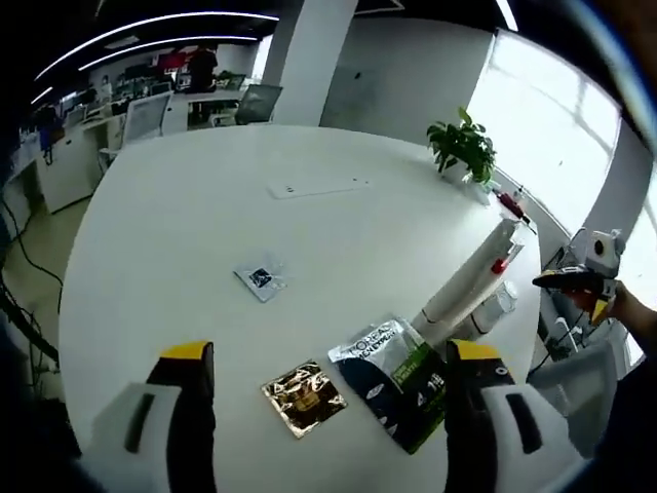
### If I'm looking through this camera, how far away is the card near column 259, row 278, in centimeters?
26 cm

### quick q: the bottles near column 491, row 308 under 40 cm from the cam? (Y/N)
Y

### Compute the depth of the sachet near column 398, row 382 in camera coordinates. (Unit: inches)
8 in

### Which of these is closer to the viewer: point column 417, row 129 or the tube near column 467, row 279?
The tube near column 467, row 279

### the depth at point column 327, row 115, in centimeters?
328 cm

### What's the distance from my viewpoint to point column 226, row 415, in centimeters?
14 cm

